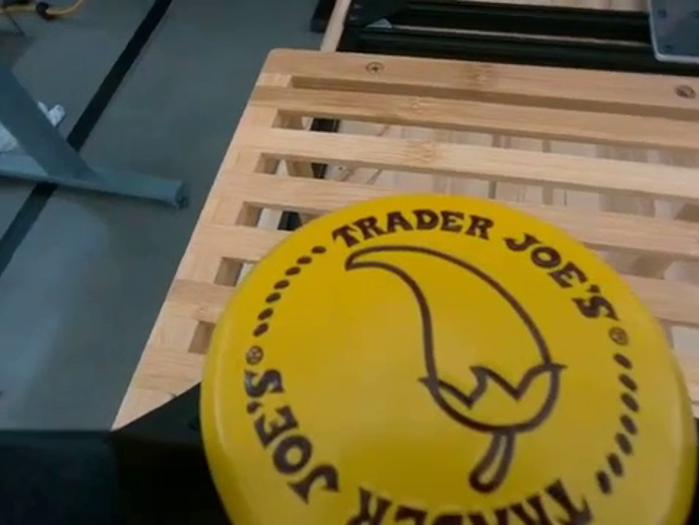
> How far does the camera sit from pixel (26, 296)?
1.46 metres
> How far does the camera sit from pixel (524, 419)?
0.06 metres
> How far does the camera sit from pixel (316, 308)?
0.07 metres
